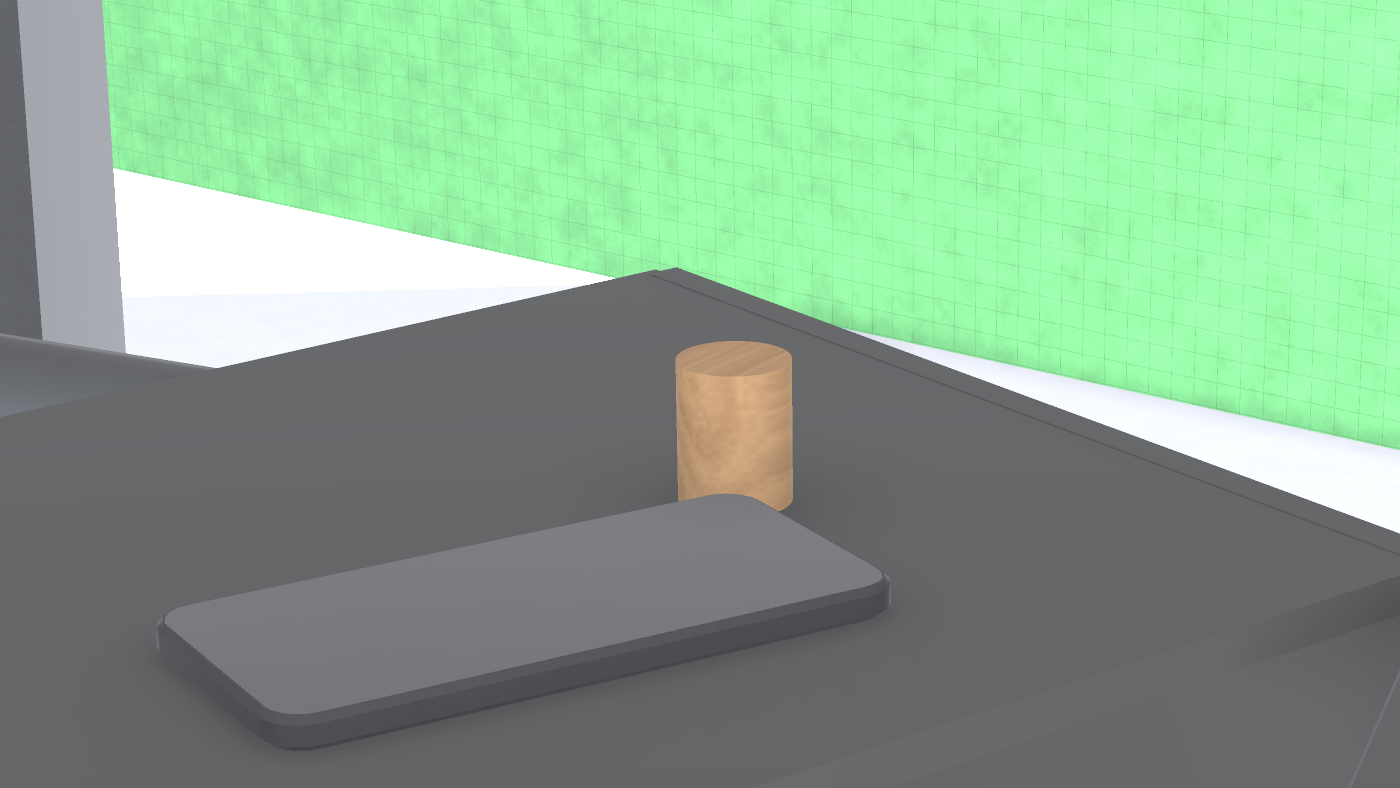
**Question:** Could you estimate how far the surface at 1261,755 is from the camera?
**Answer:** Roughly 0.942 m.

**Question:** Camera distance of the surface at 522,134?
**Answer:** Roughly 5.918 m.

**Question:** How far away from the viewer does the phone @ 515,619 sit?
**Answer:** Roughly 0.836 m.

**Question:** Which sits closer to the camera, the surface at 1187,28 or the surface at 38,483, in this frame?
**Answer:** The surface at 38,483.

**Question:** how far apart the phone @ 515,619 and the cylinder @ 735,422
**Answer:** Roughly 0.100 m.

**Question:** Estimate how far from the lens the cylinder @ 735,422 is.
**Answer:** Roughly 0.911 m.

